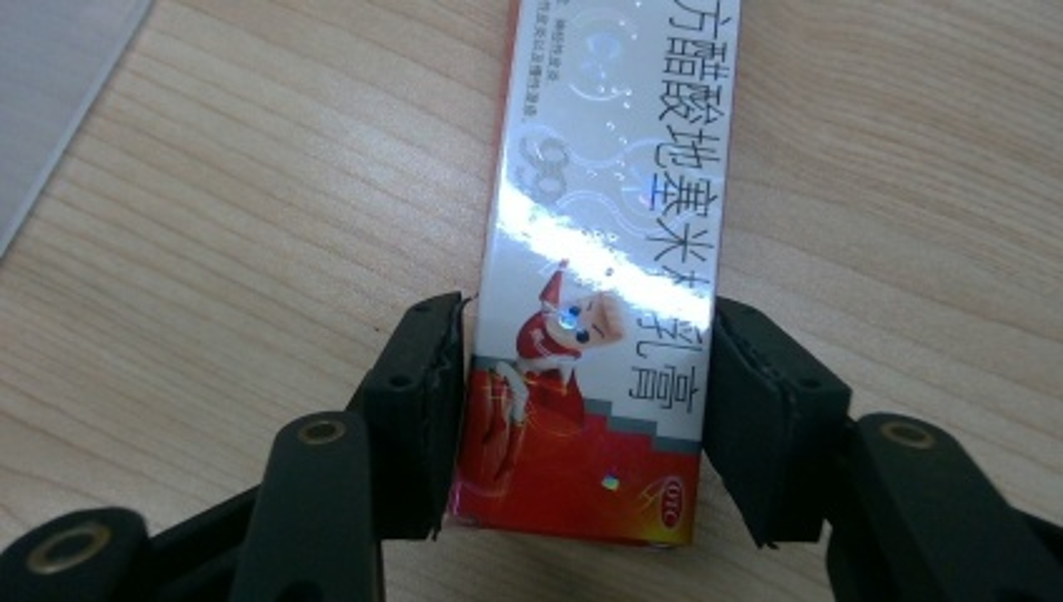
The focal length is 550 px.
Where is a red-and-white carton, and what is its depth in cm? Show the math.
Location: (602, 267)
Endpoints: (484, 253), (717, 275)
Size in the image = √((717 - 484)² + (275 - 253)²) = 234 px
True size ≈ 3.7 cm
Distance from the camera = focal length × true size / size in the image = 550 × 3.7 / 234 = 8.7 cm
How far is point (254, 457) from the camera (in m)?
0.113
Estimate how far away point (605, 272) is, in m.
0.086
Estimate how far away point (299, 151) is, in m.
0.119
